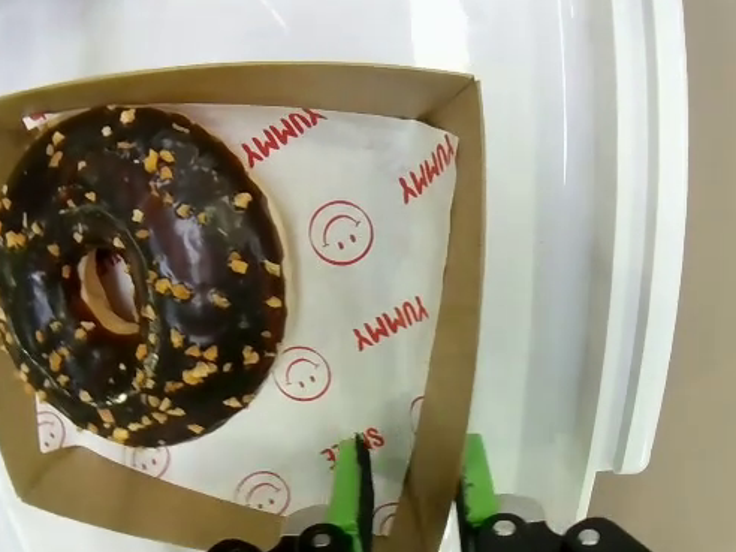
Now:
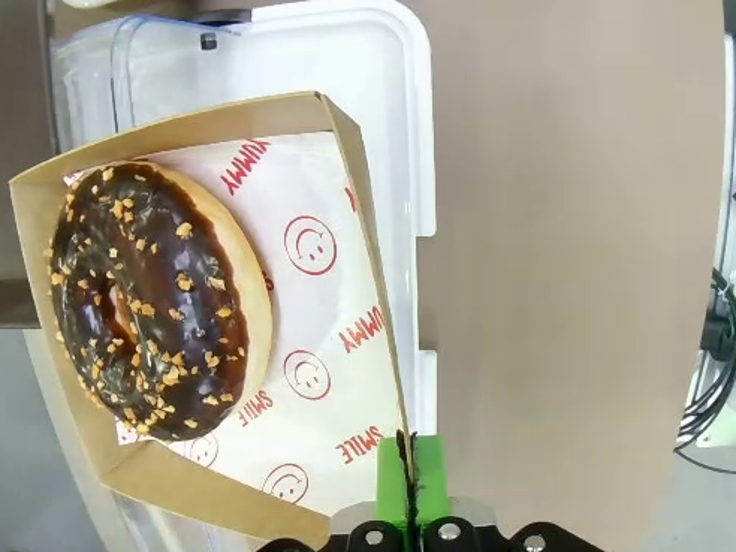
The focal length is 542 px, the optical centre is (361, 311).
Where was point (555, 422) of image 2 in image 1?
out of view
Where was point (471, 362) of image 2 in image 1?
out of view
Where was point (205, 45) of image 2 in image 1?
out of view
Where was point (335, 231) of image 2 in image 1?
moved
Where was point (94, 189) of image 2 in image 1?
moved
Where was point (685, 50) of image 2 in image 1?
out of view
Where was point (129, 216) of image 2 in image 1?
moved
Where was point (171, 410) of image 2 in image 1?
moved
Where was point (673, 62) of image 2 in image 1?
out of view
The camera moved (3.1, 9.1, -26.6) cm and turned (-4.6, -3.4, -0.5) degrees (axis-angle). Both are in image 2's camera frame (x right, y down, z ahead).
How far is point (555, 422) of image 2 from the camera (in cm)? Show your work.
Same point in image 1: out of view, so can't triangulate
Estimated depth ≈ 48.1 cm
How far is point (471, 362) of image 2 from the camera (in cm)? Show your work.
Same point in image 1: out of view, so can't triangulate
Estimated depth ≈ 46.8 cm
